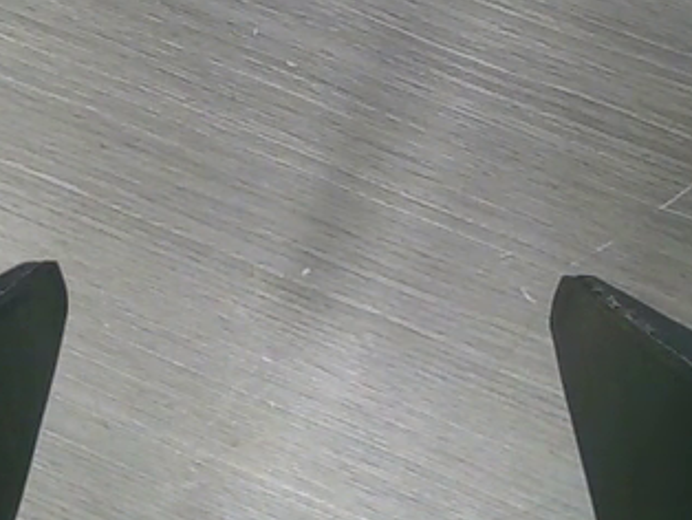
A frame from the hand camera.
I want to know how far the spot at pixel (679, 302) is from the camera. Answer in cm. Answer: 37.5
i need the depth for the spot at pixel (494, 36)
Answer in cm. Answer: 37.2
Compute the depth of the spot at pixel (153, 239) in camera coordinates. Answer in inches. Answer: 15.0
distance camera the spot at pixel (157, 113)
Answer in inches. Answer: 14.9
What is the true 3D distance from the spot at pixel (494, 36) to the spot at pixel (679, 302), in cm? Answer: 13.9
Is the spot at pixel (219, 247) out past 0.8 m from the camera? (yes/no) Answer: no
